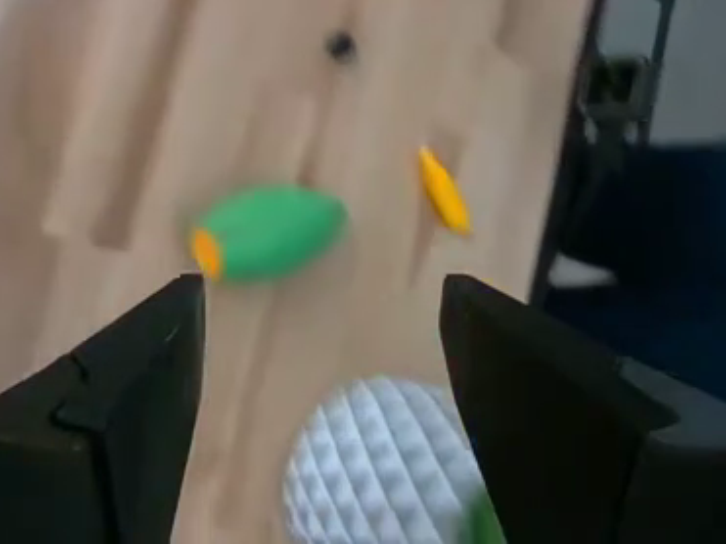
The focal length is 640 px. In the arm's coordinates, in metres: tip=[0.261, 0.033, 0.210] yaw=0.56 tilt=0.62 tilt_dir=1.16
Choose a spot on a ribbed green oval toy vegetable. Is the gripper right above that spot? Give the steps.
Ribbed green oval toy vegetable: pixel (271, 227)
Spot straight below the gripper: (60, 230)
Offset right in the image: about 0.102 m
Offset up in the image: about 0.000 m
Image right, in the arm's axes = (cos(yaw), sin(yaw)) = (cos(0.56), sin(0.56)) = (0.847, 0.531)
Image up, in the arm's axes = (-sin(yaw), cos(yaw)) = (-0.531, 0.847)
Move = offset right * image right + offset up * image up = 0.102 * (0.847, 0.531) + 0.000 * (-0.531, 0.847) = (0.086, 0.054) m
New position = tip + move = (0.261, 0.033) + (0.086, 0.054) = (0.347, 0.087) m
Distance to move = sqrt(0.086^2 + 0.054^2) = 0.102 m
Lined up (within 0.02 m)? 0.102 >= 0.02, so no
